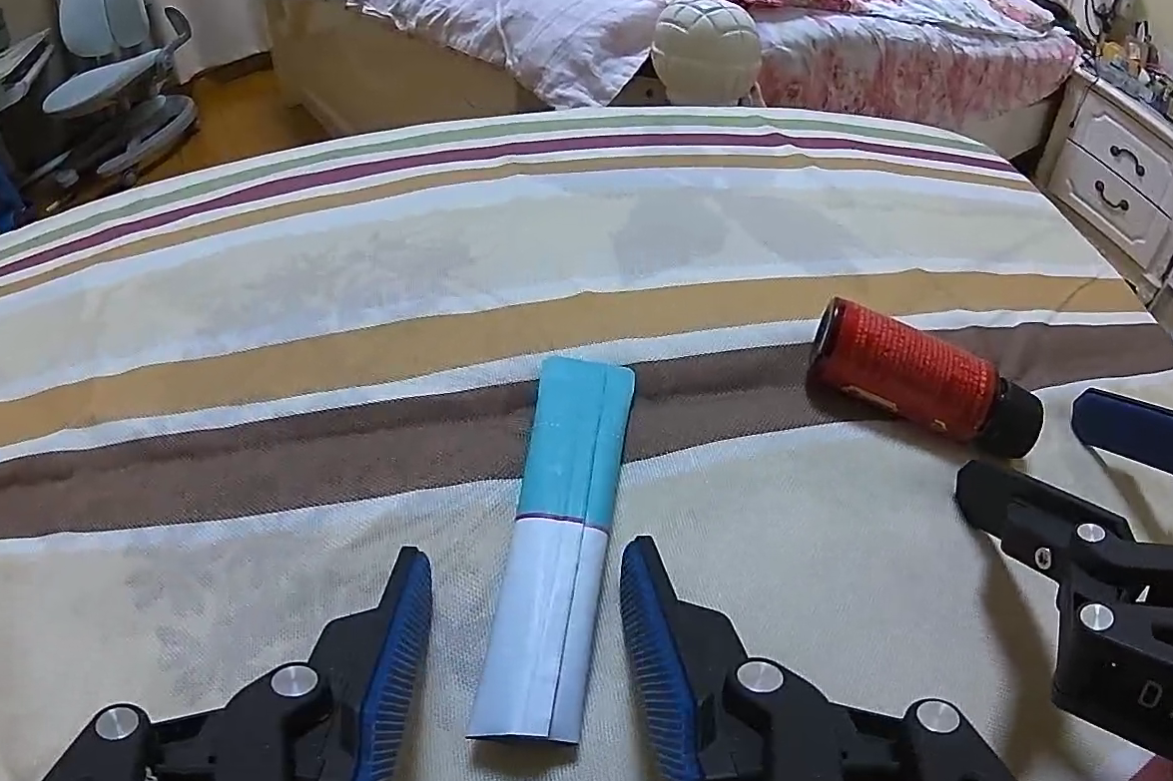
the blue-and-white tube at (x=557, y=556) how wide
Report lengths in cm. approx. 2.0 cm
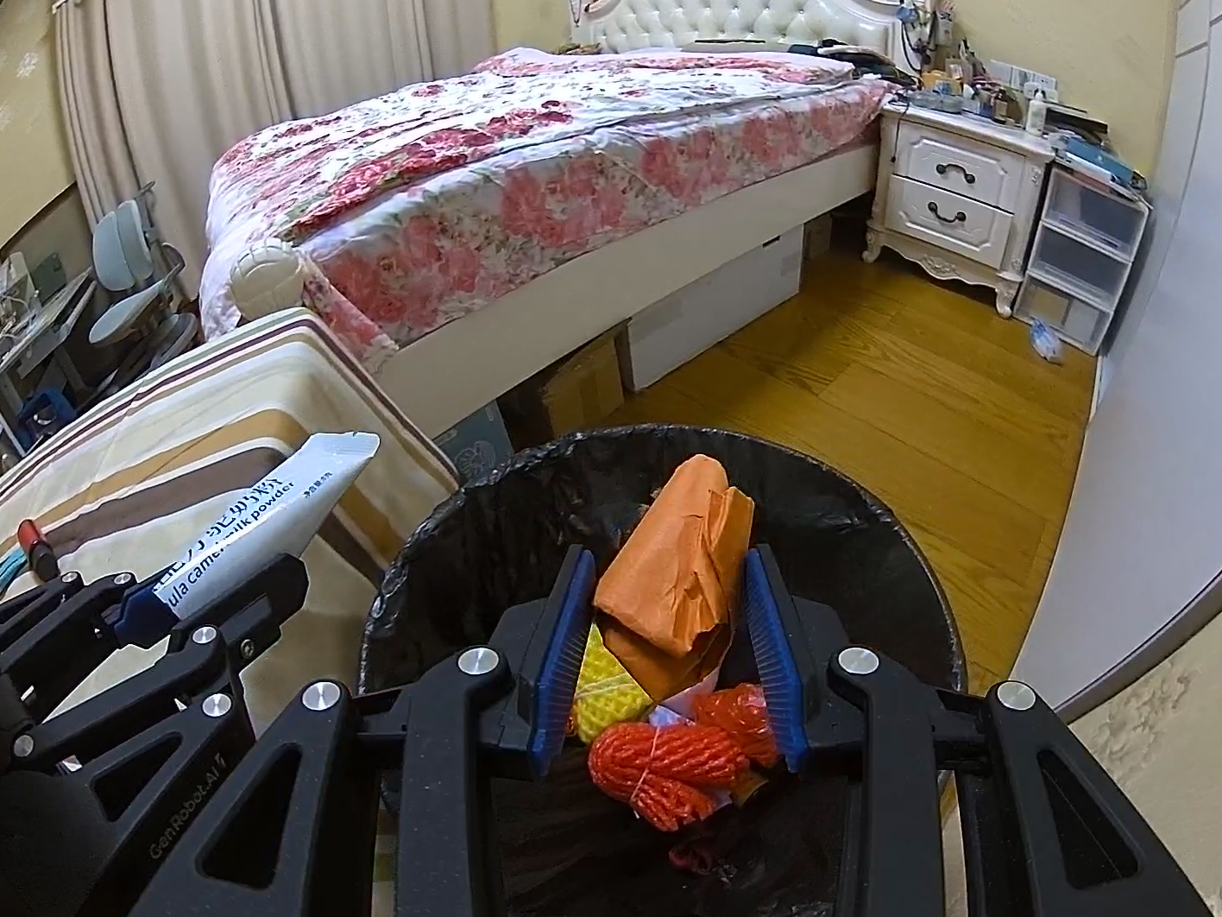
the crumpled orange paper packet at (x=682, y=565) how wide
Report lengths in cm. approx. 2.9 cm
